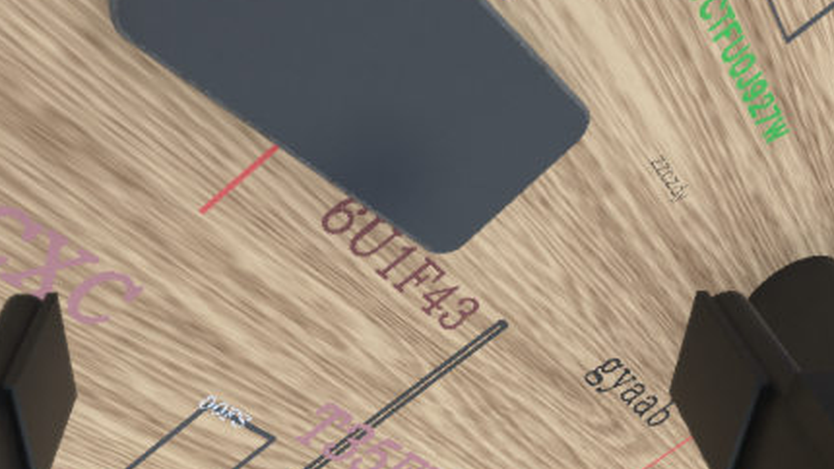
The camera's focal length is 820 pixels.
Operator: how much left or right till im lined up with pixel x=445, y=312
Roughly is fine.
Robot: Right 4cm
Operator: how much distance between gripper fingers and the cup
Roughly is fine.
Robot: 28cm
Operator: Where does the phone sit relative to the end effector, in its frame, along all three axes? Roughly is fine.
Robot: Left 0cm, up 2cm, forward 11cm
